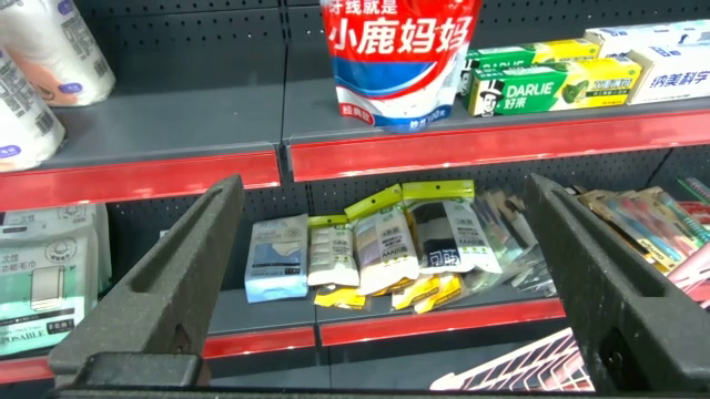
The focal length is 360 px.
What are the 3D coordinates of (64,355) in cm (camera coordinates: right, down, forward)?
(-5.2, 2.8, 6.6)

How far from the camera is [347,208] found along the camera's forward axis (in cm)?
80.8

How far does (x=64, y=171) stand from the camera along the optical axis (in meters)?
0.362

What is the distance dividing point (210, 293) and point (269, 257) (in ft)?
2.132

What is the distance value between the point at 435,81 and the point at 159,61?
43.0cm

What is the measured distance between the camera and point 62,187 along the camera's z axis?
36.6 centimetres

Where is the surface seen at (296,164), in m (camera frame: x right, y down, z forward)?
(-0.055, -0.037, 0.376)

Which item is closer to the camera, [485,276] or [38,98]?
[38,98]

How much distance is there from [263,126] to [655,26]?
1.705ft

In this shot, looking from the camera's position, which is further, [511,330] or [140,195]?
[511,330]

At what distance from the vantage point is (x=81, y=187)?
36.7cm

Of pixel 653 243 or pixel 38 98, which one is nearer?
pixel 38 98

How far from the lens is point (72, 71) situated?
42.9 centimetres

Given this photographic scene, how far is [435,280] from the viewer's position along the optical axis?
671 mm

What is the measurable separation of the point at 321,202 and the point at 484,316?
411mm

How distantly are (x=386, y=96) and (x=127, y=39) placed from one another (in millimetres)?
461

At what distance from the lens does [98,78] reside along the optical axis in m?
0.458

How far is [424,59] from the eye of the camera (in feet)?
1.090

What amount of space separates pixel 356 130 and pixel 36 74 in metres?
0.372

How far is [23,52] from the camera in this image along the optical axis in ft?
1.307

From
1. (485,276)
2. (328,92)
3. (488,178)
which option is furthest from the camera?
(488,178)

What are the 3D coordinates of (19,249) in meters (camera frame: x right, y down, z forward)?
(-0.613, 0.090, 0.681)

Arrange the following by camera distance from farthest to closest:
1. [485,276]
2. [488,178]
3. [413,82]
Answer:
1. [488,178]
2. [485,276]
3. [413,82]
